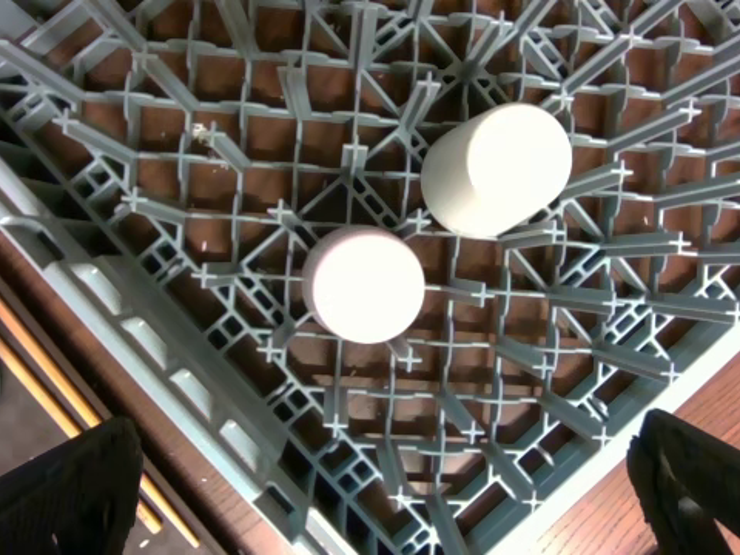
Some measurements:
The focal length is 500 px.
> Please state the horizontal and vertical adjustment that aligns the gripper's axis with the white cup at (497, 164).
6.0 cm right; 1.6 cm up
